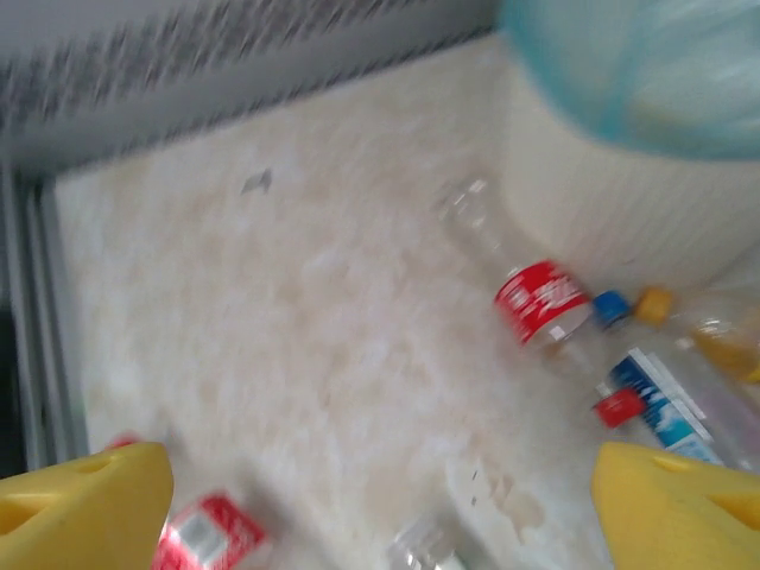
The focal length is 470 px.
the bottle at column 701, row 416 sideways distance from gripper (cm; count right as positive) = 21.3
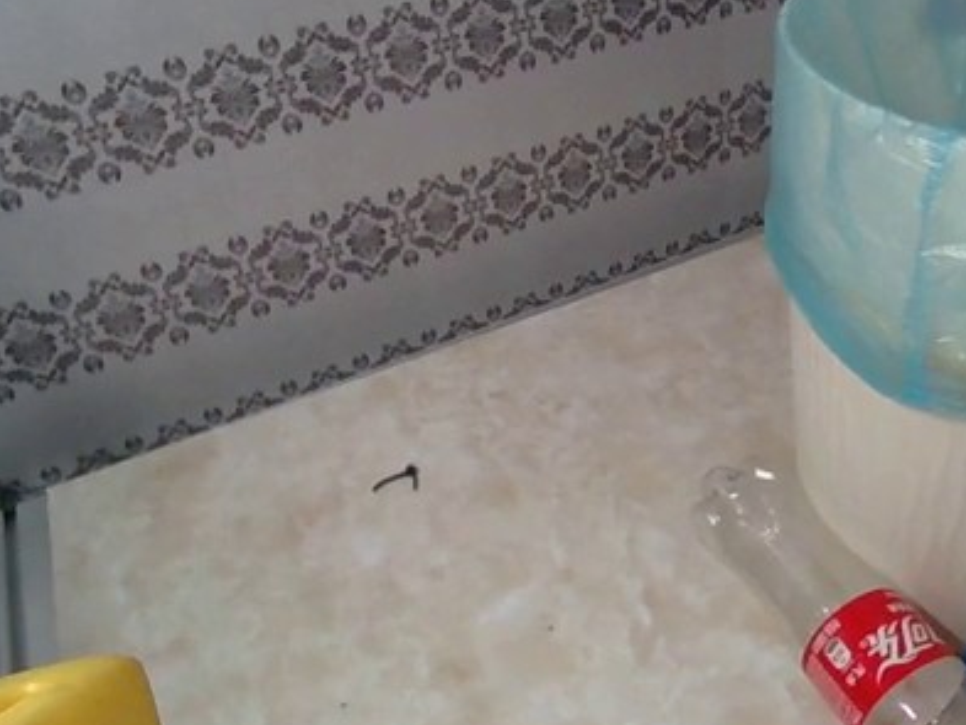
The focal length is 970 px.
the bottle at column 876, row 659 sideways distance from gripper (cm; positive means right) = 11.4
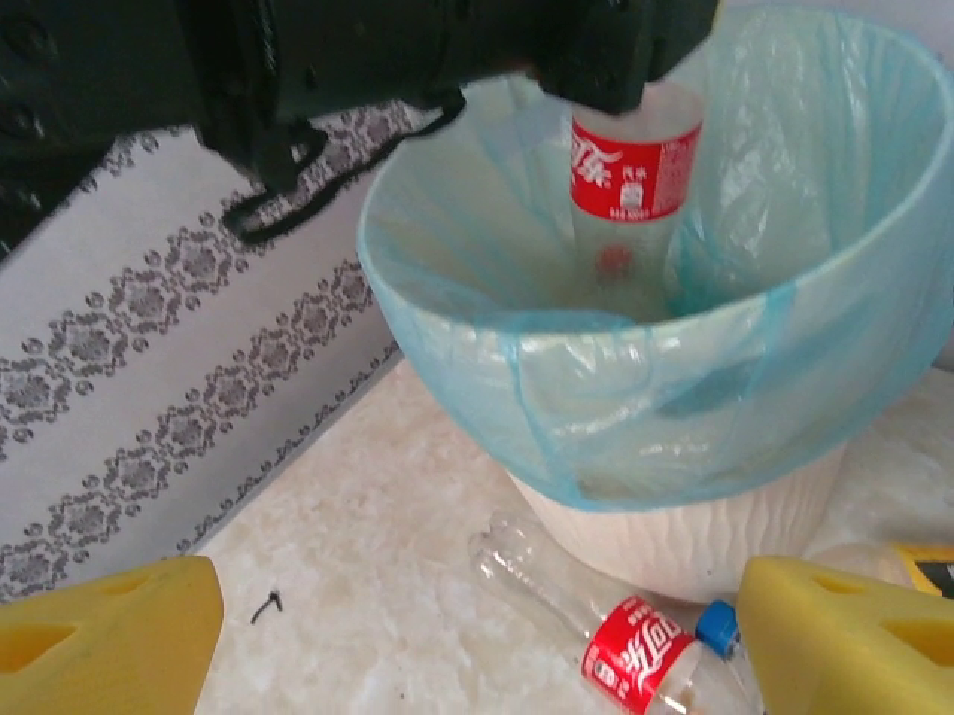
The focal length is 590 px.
the bottle at column 637, row 656 sideways distance from gripper (cm; positive means right) = 9.3
